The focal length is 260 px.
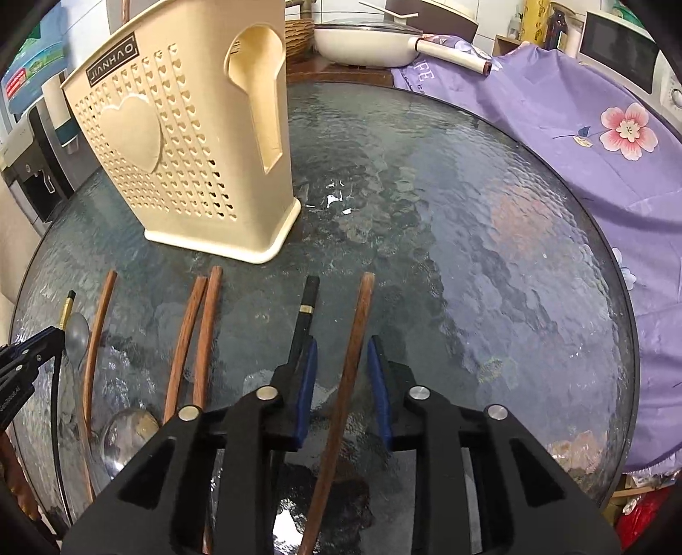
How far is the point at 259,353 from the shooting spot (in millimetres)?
132

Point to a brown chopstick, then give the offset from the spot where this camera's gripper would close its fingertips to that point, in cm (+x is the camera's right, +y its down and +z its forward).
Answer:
(358, 324), offset (0.8, -1.1, 0.8)

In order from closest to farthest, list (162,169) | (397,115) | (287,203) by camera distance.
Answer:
(162,169) → (287,203) → (397,115)

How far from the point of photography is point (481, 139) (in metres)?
0.283

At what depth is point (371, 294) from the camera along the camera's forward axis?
15.2 cm

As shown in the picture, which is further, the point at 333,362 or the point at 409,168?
the point at 409,168

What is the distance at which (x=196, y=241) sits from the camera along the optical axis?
0.166 meters

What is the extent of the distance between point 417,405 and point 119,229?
289 mm

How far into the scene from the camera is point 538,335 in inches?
5.22

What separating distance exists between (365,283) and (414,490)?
0.118 m

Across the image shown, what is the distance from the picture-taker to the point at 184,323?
13.3 cm

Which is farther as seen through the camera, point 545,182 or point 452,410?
point 545,182

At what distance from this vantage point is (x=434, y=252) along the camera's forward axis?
170 millimetres

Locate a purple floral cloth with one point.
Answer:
[575,127]

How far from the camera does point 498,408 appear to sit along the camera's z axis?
65mm

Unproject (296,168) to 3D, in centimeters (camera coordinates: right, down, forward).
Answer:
(-4.1, -9.9, 22.7)

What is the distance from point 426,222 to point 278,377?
151 mm

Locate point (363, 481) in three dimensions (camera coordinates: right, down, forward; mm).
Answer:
(11, 96, 95)

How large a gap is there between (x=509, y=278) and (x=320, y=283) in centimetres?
13.1
